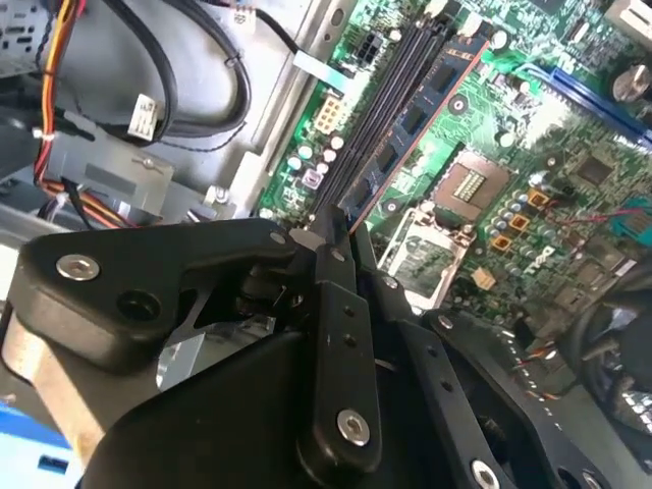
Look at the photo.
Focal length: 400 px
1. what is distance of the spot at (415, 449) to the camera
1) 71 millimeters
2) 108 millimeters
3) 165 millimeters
1)
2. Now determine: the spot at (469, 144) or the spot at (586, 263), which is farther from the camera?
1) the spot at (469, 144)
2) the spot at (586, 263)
2)
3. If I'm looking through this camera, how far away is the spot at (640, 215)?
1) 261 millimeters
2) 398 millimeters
1)
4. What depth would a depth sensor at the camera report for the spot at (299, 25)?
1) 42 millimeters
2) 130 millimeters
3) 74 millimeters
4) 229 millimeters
4)
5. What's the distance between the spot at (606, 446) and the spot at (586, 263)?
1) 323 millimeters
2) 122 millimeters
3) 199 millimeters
2)
